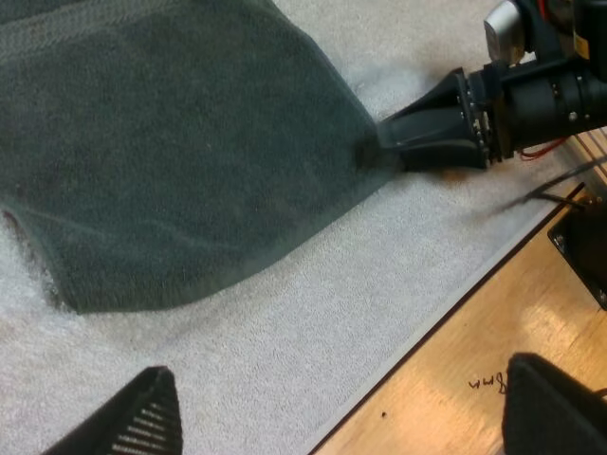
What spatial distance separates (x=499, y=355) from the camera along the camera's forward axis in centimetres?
47.5

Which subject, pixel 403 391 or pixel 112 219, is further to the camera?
pixel 403 391

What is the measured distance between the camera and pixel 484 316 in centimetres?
48.1

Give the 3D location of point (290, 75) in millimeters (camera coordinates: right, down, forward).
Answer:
(-20, -133, 476)

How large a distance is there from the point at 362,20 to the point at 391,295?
25.6 centimetres

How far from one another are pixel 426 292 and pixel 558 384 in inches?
15.21

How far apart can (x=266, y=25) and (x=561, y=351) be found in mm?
373

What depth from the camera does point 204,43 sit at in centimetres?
45.3

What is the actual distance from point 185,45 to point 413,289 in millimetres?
260

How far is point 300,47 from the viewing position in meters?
0.49

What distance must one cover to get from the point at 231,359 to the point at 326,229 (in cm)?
12.5

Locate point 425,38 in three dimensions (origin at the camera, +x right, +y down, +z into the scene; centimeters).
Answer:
(10.5, -19.0, 55.4)

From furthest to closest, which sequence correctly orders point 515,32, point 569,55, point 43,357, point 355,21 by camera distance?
point 355,21 → point 515,32 → point 569,55 → point 43,357

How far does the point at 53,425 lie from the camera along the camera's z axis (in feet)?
1.09

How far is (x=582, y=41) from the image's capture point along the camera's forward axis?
0.38 metres

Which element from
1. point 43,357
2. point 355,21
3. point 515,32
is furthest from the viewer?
point 355,21

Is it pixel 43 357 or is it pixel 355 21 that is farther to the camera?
pixel 355 21

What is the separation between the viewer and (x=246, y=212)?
1.378 ft

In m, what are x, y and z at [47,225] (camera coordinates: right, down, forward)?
(-0.168, -0.008, 0.365)

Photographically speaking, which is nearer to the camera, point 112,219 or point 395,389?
point 112,219

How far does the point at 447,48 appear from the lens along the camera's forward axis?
562 mm

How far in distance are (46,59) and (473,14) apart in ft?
1.34

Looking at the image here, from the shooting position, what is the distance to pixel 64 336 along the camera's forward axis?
0.35 m
